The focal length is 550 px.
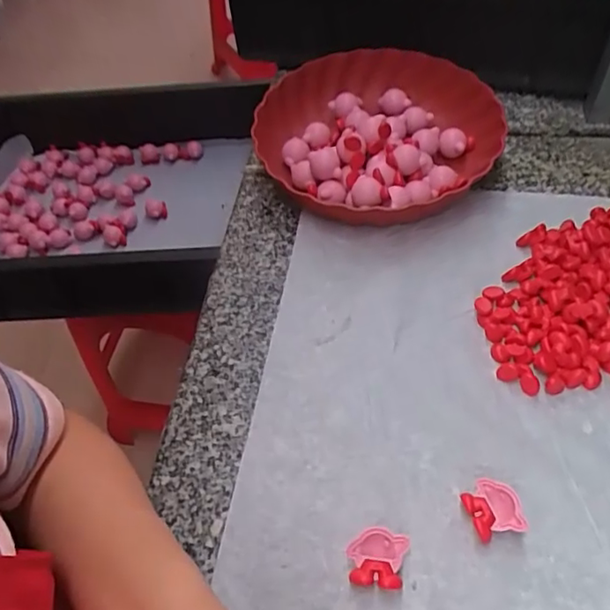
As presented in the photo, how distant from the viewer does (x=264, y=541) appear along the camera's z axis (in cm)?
36.1

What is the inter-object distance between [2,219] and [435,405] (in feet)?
2.669

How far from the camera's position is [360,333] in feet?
1.481

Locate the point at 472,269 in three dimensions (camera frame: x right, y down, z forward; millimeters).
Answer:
(146, -31, 481)

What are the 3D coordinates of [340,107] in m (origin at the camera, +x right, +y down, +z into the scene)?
(0.040, -0.221, 0.615)

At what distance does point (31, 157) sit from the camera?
991 millimetres

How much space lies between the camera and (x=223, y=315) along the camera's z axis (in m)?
0.478

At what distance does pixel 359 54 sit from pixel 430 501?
19.15 inches

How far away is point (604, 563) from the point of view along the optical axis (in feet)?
1.105

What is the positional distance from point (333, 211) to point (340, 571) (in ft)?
0.968

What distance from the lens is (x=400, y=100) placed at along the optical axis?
0.603 m

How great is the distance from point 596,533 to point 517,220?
11.18 inches

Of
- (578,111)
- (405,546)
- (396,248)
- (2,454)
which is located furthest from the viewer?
(578,111)

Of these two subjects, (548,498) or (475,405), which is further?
(475,405)

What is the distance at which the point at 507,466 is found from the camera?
1.228ft

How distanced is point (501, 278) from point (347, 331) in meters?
0.143

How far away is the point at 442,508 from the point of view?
36.5 centimetres

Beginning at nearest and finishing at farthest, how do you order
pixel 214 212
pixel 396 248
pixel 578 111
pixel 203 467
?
1. pixel 203 467
2. pixel 396 248
3. pixel 578 111
4. pixel 214 212

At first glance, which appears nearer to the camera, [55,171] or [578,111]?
[578,111]

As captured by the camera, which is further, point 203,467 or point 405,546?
point 203,467

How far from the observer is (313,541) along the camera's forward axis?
0.358 m

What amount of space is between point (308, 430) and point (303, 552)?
0.084 metres

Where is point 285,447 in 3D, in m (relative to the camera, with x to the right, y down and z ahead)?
(-0.014, 0.104, 0.400)
